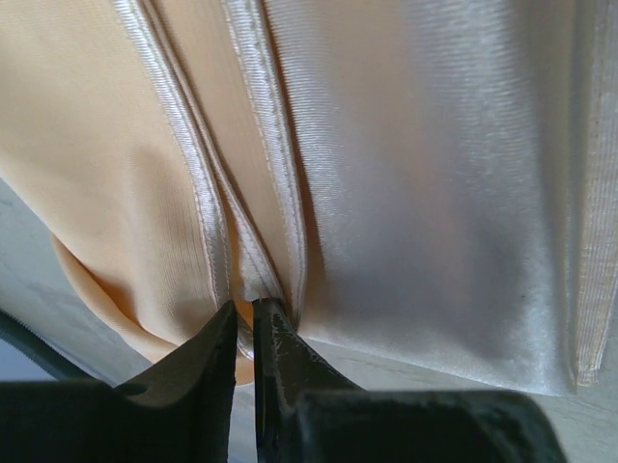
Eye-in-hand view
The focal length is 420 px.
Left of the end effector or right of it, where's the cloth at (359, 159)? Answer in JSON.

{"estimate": "right"}

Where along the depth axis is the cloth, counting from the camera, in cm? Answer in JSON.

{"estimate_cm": 8.9}

